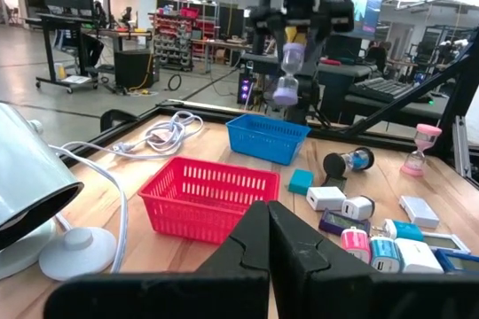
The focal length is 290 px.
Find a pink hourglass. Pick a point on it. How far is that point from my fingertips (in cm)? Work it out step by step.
Where the fingertips would meet: pixel (269, 212), depth ≈ 11.0 cm
Pink hourglass: pixel (428, 132), depth ≈ 55.6 cm
Forward = object depth - fingertip depth = 55.6 - 11.0 = 44.6 cm
Right of the fingertips ≈ 35.3 cm
Down from the fingertips ≈ -7.7 cm
Total distance = sqrt(forward^2 + right^2 + down^2) = sqrt(44.6^2 + 35.3^2 + (-7.7)^2) = 57.4 cm
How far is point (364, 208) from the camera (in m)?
0.40
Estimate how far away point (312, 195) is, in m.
0.43
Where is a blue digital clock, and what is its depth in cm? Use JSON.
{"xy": [458, 262], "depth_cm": 33.1}
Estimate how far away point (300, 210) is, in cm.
42.0
